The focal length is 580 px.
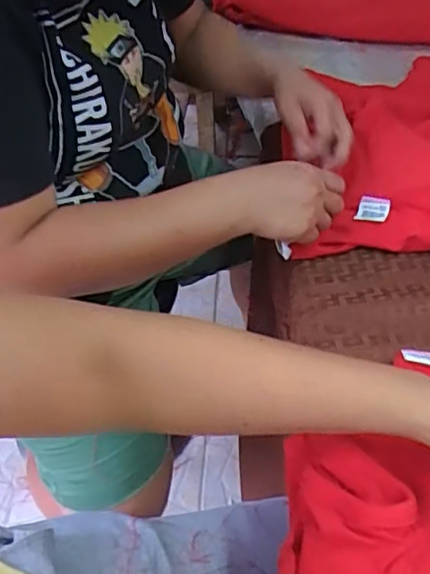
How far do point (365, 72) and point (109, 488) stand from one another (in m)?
0.650

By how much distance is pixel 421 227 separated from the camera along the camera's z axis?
0.598m

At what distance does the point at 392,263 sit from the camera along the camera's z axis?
601mm

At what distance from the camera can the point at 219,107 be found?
170.9cm

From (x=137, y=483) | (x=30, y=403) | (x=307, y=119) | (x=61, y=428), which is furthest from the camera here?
(x=137, y=483)

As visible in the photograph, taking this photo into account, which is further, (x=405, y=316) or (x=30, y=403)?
(x=405, y=316)

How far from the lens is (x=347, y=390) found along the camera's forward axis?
0.362 m

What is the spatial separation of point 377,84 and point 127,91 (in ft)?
1.298

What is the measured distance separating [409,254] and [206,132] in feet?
3.027

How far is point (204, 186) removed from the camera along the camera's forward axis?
20.43 inches

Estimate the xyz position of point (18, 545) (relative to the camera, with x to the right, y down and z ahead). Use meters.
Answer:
(-0.160, 0.210, 0.492)

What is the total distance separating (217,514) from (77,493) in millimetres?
177

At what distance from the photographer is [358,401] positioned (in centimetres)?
36.1

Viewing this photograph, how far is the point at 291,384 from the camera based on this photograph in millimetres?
362

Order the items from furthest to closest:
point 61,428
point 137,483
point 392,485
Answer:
point 137,483 → point 392,485 → point 61,428

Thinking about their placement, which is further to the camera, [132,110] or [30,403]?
[132,110]

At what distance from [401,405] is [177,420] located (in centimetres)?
14.2

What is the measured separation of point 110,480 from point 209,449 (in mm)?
502

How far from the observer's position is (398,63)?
853mm

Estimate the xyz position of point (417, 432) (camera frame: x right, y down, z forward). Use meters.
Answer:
(0.129, 0.092, 0.364)

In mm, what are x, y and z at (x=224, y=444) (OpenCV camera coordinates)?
(20, 312, 1165)

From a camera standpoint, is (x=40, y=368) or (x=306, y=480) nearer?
(x=40, y=368)

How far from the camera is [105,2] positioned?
0.570 m
